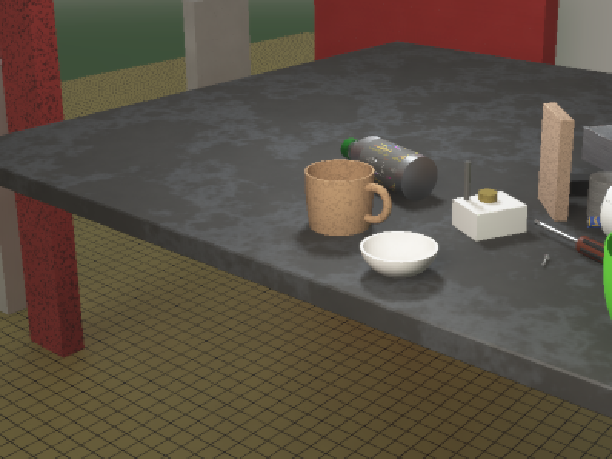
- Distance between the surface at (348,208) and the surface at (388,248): 0.082 meters
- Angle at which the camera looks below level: 22 degrees
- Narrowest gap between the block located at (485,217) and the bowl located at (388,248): 0.082 meters
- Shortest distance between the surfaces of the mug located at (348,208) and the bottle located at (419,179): 0.060 meters
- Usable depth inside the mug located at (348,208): 0.061 meters
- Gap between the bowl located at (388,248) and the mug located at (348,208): 0.049 meters
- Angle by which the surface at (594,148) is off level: 90 degrees
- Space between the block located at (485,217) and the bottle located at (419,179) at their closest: 0.088 meters
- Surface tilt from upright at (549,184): 0 degrees
